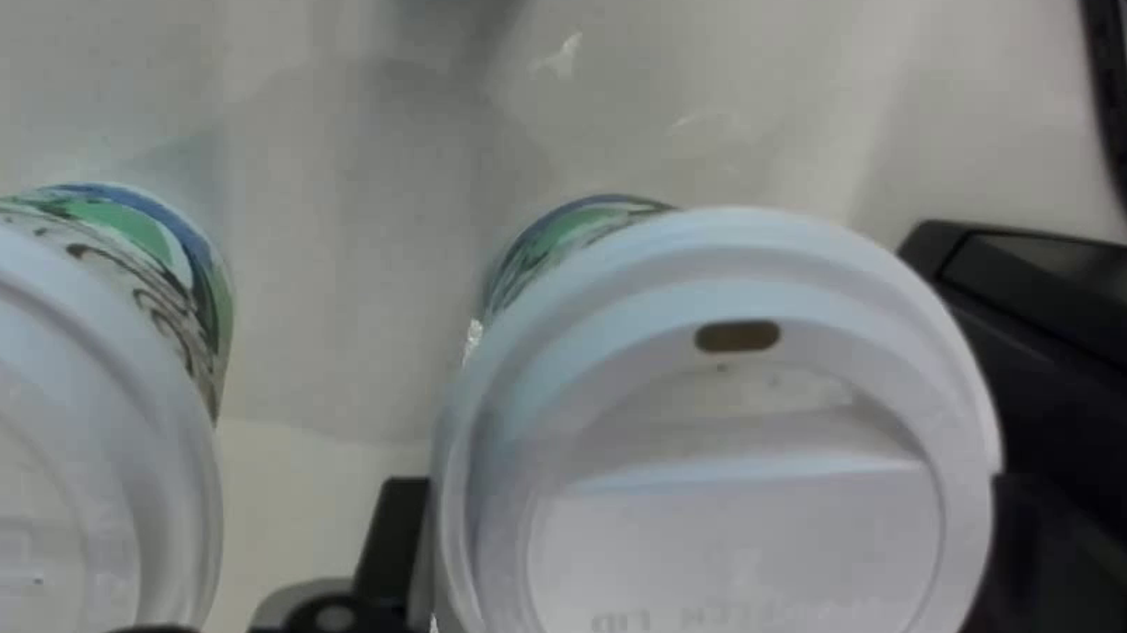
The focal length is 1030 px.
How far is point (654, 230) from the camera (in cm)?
15.4
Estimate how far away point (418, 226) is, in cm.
25.7
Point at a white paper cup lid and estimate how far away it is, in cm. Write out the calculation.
Pixel: (734, 505)
Opposite edges: (438, 475), (992, 482)
Apparent span = √((992 - 438)² + (482 - 475)²) = 554 px
Actual span ≈ 8.3 cm
Distance = focal length × actual span / apparent span = 1030 × 8.3 / 554 = 15.4 cm
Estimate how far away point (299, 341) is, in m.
0.265
